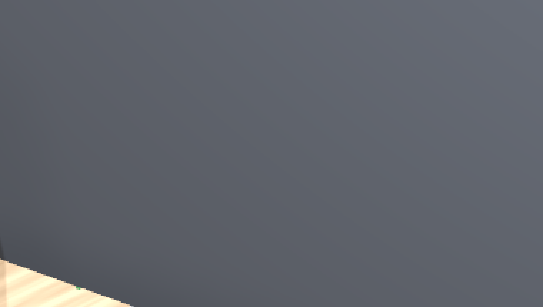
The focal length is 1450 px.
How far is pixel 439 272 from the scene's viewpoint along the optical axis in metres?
0.48

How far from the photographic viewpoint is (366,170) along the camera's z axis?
0.46 meters

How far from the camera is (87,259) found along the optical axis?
0.56m

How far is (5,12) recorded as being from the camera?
1.612ft

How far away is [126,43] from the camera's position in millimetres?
474

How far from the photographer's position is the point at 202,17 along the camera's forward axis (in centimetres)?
45.1

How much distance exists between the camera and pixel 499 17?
1.312ft
